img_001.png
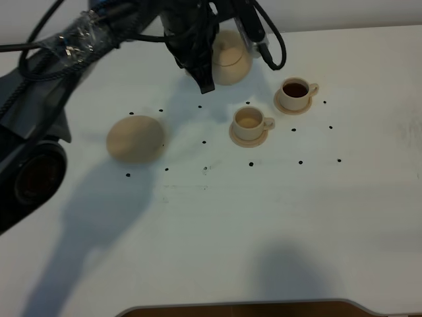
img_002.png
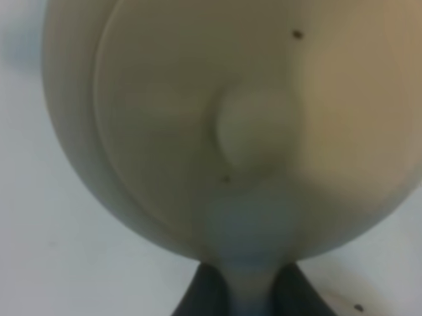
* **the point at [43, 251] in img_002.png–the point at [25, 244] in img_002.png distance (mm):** 14
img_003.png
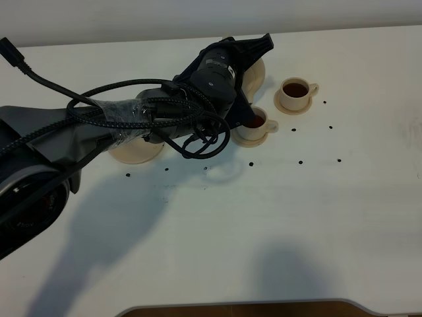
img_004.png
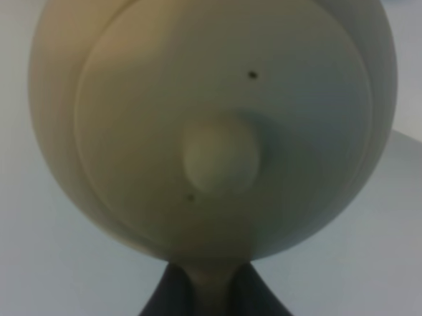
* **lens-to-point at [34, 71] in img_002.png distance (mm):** 324
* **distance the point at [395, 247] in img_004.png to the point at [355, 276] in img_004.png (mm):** 38
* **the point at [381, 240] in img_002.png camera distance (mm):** 278
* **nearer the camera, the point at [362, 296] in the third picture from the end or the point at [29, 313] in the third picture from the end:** point at [362, 296] in the third picture from the end
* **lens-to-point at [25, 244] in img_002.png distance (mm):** 367
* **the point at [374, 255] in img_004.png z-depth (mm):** 348
